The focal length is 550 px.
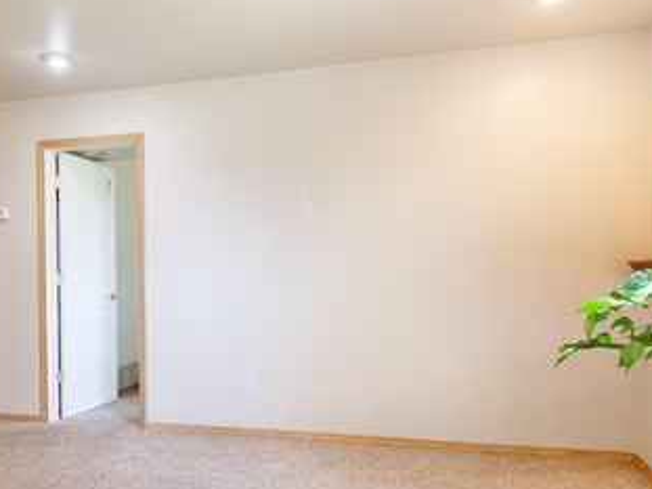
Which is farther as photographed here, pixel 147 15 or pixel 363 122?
pixel 363 122

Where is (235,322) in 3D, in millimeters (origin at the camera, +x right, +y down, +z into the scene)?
(-611, 519, 3549)

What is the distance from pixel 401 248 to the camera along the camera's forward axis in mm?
3383

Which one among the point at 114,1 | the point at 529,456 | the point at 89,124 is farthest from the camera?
the point at 89,124

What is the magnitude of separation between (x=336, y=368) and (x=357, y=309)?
392mm

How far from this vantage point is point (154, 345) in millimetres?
3601

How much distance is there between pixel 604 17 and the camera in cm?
304

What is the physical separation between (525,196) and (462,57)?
89cm

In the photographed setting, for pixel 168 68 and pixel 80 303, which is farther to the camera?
pixel 80 303

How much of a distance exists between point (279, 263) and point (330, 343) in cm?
60

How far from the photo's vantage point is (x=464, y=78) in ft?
11.1

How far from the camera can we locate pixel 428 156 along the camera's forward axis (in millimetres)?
3394

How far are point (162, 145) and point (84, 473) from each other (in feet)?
6.91

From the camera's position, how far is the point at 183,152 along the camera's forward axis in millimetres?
3661

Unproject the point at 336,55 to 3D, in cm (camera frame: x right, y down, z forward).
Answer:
(4, -111, 338)

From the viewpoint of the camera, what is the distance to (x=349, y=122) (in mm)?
3488

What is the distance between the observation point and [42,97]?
3.82m

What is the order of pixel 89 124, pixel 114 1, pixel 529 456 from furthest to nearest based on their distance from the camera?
pixel 89 124 → pixel 529 456 → pixel 114 1

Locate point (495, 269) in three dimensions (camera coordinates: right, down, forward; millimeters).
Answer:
(961, 159, 3282)

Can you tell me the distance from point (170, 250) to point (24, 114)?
59.5 inches

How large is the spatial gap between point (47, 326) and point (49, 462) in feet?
3.81

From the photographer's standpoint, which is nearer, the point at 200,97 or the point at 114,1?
the point at 114,1

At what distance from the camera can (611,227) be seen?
10.5 ft
